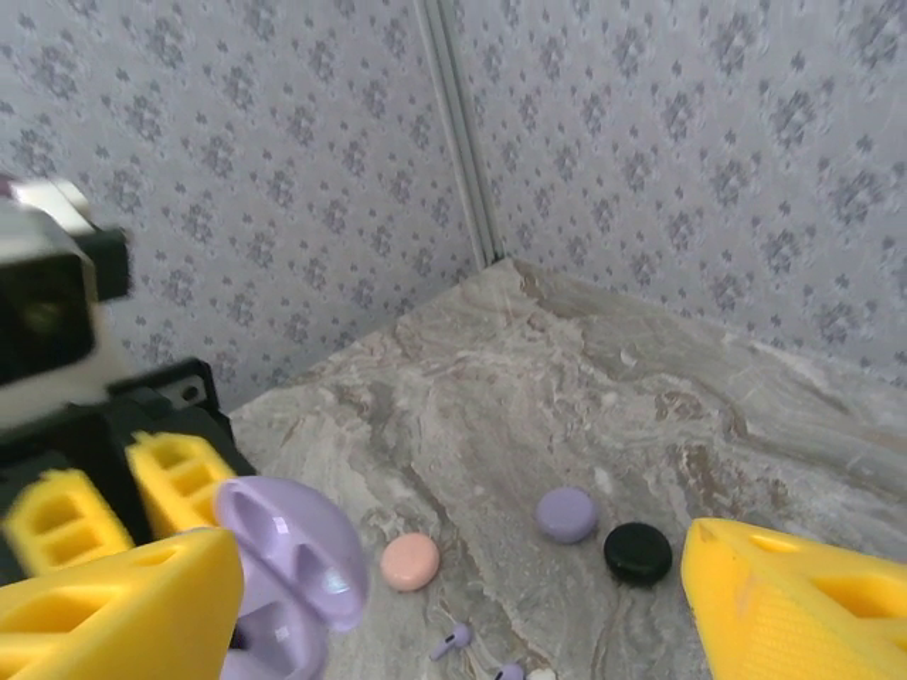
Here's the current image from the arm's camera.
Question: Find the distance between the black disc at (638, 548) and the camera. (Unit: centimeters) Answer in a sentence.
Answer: The estimated depth of the black disc at (638, 548) from the camera is 41.0 centimeters.

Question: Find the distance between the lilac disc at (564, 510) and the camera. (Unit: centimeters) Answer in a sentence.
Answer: The estimated depth of the lilac disc at (564, 510) from the camera is 45.6 centimeters.

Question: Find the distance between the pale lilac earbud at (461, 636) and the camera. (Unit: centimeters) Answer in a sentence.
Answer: The estimated depth of the pale lilac earbud at (461, 636) from the camera is 39.6 centimeters.

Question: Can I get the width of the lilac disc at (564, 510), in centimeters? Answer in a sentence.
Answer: Edge to edge, the lilac disc at (564, 510) spans 4.9 centimeters.

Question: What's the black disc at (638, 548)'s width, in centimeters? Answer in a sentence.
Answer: The real width of the black disc at (638, 548) is roughly 4.8 centimeters.

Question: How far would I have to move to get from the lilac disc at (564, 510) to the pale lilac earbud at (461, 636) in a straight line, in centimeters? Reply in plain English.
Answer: Straight-line distance, the lilac disc at (564, 510) to the pale lilac earbud at (461, 636): 12.8 centimeters.

